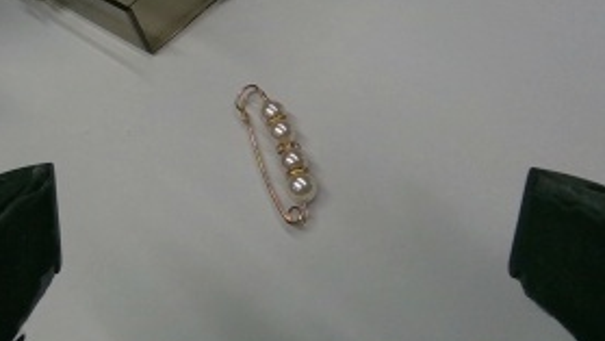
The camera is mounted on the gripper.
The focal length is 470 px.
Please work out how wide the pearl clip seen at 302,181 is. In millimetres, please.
19mm
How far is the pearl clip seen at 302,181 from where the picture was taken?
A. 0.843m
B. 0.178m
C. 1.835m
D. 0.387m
B. 0.178m
